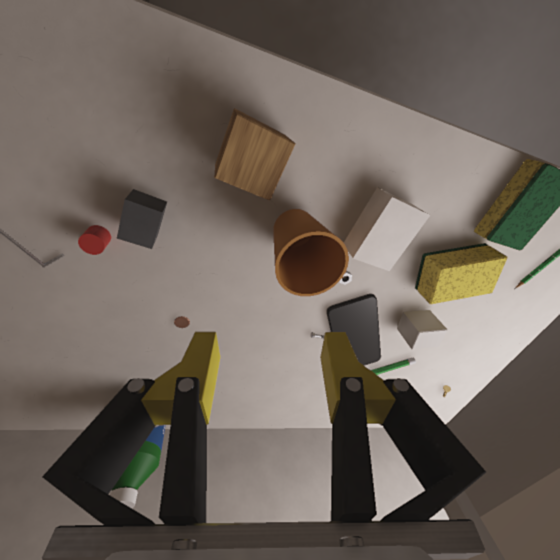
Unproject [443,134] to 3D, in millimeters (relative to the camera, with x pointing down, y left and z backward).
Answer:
(-151, -170, -297)

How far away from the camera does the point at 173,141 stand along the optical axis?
0.260m

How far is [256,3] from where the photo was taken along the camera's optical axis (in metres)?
0.730

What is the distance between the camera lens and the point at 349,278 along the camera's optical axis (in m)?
0.374

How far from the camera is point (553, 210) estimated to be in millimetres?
340

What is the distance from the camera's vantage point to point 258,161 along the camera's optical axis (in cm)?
23.3

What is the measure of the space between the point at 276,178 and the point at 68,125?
181 mm

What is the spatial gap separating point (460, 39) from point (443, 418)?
1065mm

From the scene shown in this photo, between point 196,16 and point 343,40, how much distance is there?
398 millimetres

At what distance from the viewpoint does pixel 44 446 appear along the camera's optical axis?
1.819 ft

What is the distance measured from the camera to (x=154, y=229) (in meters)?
0.272

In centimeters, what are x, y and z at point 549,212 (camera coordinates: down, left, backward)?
(-8.1, -32.2, -34.1)

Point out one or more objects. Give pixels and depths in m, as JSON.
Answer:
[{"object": "nut", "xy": [347, 278], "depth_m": 0.379}, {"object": "cup", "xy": [307, 255], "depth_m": 0.323}, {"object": "cap", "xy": [94, 240], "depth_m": 0.277}, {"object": "block", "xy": [252, 155], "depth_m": 0.230}, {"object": "coin", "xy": [182, 322], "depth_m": 0.377}, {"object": "hex key", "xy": [28, 253], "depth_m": 0.292}]

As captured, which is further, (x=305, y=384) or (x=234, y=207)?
(x=305, y=384)

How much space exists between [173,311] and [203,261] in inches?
3.35

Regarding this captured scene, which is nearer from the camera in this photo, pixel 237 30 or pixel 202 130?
pixel 202 130

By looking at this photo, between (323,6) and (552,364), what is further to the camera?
(552,364)

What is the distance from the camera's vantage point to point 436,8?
0.796 m
